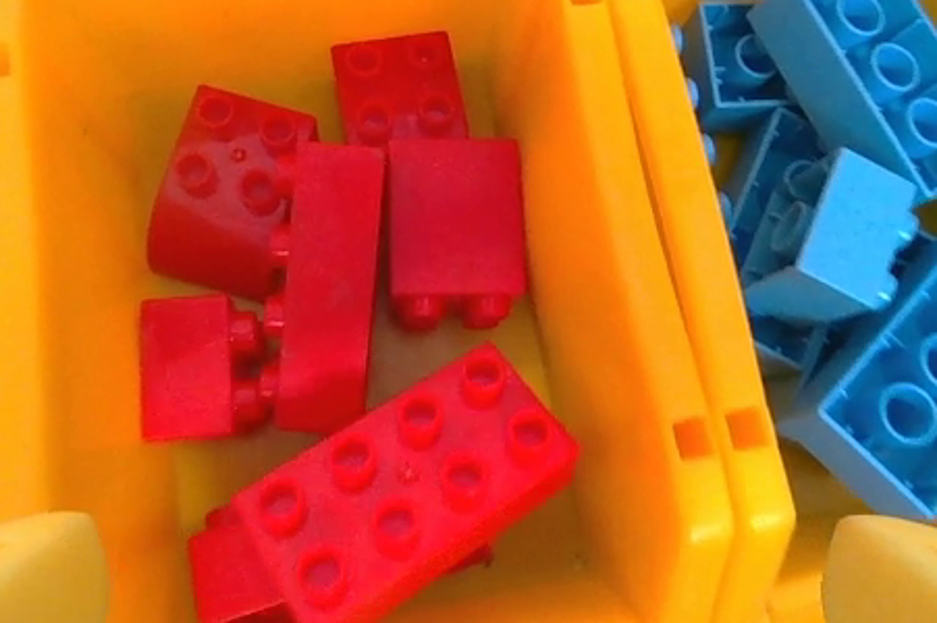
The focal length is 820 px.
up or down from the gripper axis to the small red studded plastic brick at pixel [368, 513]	down
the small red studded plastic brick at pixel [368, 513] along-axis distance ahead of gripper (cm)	5.3
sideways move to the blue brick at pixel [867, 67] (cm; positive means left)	-9.7
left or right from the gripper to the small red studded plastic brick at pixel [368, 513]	left
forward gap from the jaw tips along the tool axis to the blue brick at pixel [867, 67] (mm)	128
